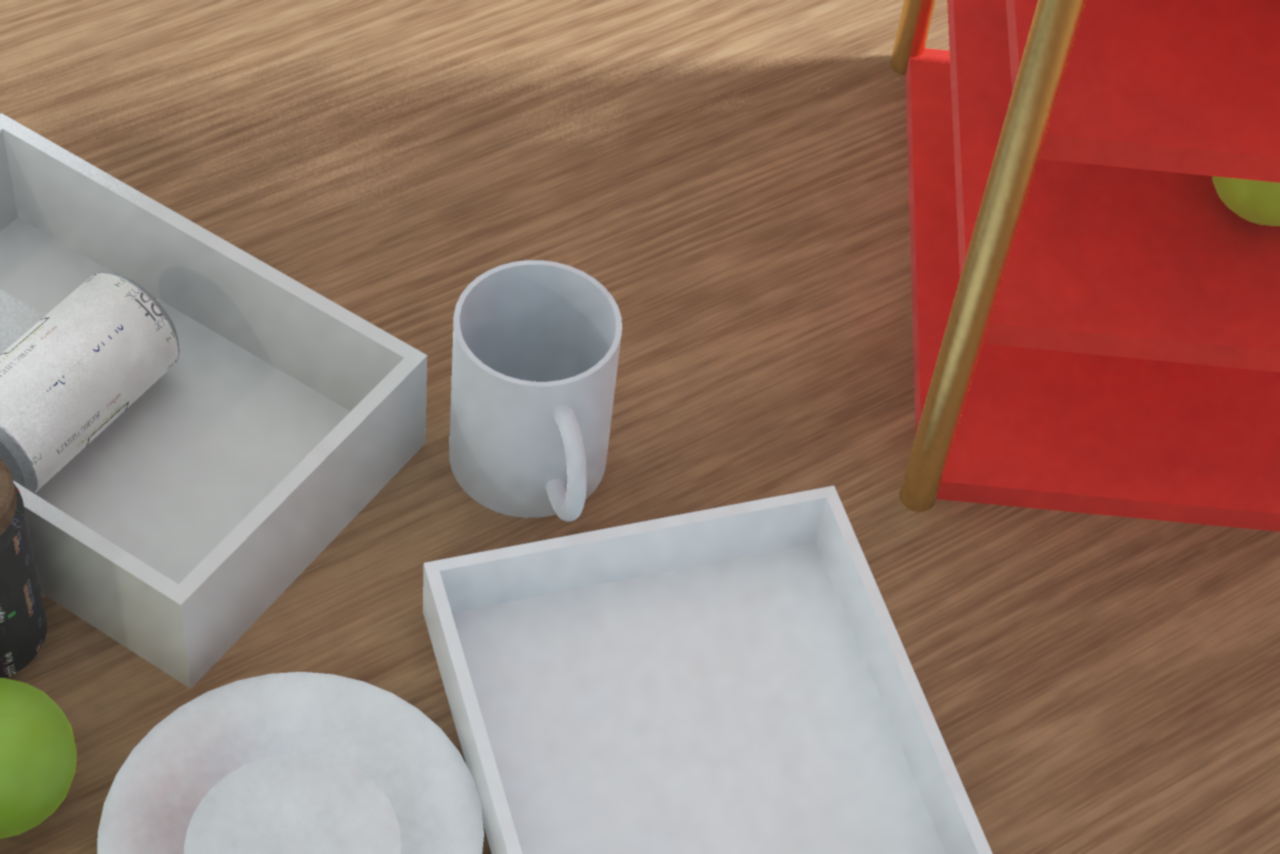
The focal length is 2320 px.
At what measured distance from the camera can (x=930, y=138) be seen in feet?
4.79

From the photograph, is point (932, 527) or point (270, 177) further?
point (270, 177)

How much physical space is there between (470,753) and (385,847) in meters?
0.06

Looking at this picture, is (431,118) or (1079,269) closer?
(1079,269)

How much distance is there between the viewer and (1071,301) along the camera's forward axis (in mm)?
1199

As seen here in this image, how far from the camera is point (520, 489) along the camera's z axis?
4.095 ft

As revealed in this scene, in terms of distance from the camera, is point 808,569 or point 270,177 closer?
point 808,569

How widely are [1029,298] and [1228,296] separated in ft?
0.35

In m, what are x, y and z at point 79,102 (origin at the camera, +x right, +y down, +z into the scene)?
(-0.347, -0.201, 1.440)

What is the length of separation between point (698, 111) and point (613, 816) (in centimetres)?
51.7

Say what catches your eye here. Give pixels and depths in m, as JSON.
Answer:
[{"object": "mug", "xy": [531, 423], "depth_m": 1.204}]

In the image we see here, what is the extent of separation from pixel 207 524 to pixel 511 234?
0.28 meters

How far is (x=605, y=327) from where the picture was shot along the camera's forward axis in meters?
1.24

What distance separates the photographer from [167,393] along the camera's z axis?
1297 millimetres

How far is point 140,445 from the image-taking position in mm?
1273

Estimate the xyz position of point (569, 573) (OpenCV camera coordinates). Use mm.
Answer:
(-37, 77, 1223)

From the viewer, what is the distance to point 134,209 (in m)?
1.29

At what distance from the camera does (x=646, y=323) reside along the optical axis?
136.4cm
